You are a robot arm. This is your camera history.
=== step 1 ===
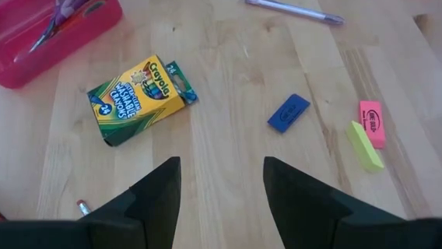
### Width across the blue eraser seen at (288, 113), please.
2.1 cm

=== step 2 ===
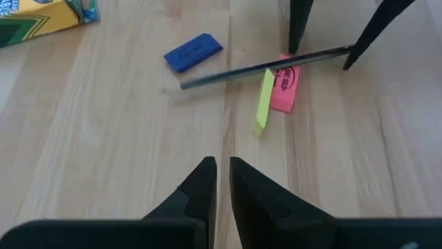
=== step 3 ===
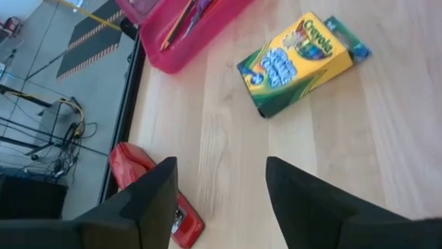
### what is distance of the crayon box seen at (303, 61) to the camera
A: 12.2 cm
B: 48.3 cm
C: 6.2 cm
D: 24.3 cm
D

